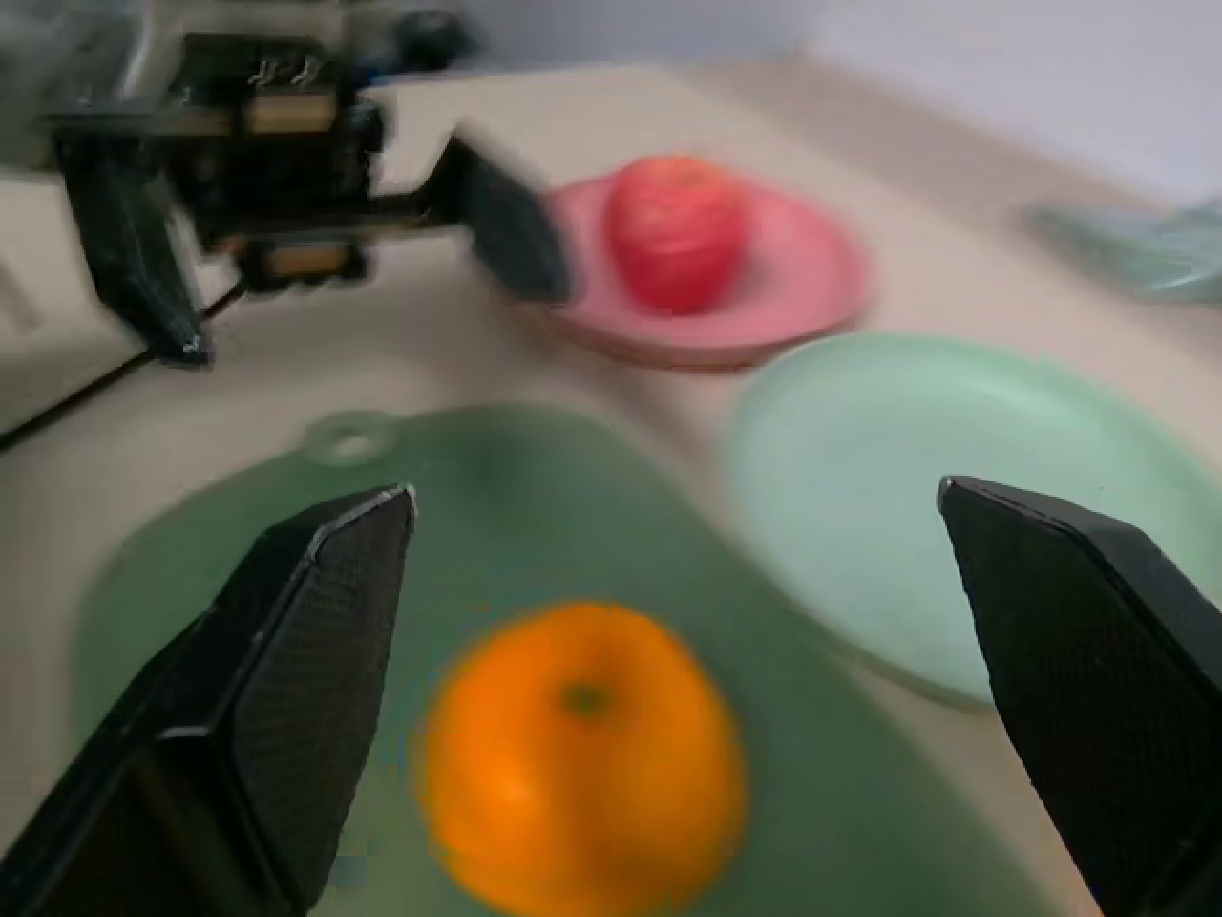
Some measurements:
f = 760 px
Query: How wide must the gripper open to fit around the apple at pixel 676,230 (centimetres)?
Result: 7.7 cm
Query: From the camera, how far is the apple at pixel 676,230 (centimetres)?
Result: 36.3 cm
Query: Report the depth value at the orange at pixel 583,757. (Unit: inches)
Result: 6.3 in
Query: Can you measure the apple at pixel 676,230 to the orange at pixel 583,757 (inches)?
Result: 10.6 in
